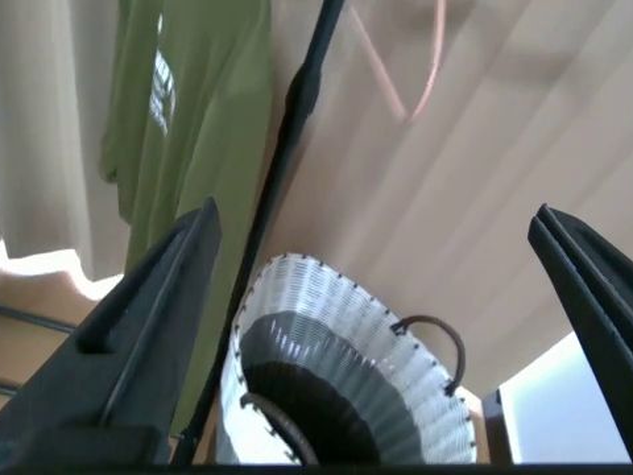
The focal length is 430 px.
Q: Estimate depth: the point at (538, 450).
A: approximately 39.5 inches
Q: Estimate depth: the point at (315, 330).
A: approximately 35.6 inches
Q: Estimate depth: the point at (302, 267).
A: approximately 32.9 inches
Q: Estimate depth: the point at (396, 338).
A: approximately 30.9 inches
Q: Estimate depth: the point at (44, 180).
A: approximately 36.1 inches
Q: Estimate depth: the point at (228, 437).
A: approximately 25.7 inches
